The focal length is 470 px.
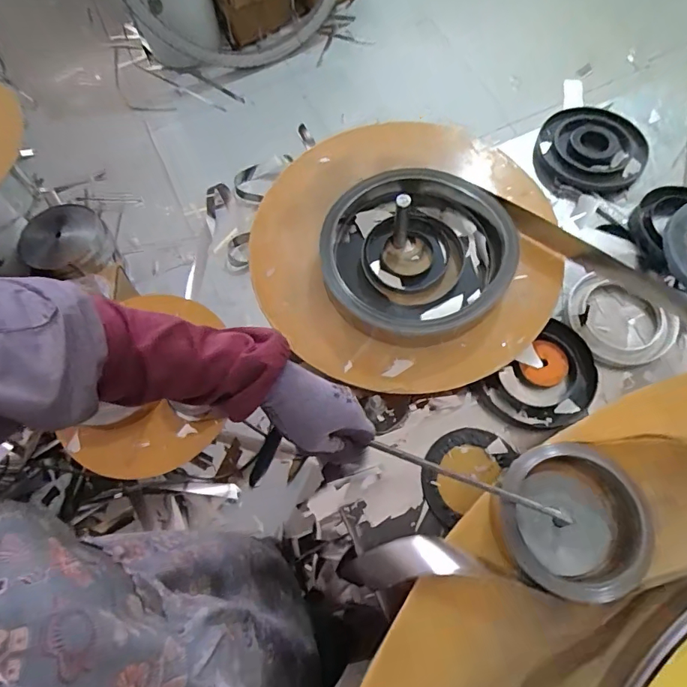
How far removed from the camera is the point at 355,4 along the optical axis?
1896mm

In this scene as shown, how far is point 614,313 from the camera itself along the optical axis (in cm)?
61.8

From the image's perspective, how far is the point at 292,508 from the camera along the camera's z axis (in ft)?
4.141

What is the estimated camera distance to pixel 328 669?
1032mm

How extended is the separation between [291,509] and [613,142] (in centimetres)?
108.5

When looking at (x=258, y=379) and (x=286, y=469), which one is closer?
(x=258, y=379)

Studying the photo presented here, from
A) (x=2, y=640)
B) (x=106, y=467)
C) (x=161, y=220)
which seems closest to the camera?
(x=2, y=640)

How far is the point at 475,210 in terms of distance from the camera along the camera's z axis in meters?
0.589

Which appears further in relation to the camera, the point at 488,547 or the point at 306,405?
the point at 488,547

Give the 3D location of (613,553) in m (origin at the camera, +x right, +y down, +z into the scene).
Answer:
(0.258, 0.200, 0.447)

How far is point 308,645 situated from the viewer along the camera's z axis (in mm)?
765

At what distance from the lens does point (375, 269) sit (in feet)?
1.930

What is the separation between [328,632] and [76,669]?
104.8 centimetres

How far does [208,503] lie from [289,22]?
5.947ft

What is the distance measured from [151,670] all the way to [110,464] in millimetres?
714

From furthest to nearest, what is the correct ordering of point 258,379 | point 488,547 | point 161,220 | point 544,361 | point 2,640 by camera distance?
point 161,220 > point 544,361 > point 488,547 > point 258,379 > point 2,640

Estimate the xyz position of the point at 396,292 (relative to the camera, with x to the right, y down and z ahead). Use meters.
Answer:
(0.065, -0.062, 0.577)

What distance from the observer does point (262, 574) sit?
746 millimetres

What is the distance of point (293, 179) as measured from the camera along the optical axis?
61.6cm

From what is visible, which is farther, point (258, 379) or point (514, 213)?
point (514, 213)

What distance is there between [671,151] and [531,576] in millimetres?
652

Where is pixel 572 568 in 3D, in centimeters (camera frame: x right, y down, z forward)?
(22.1, 21.8, 45.2)

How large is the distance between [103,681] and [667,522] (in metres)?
0.527
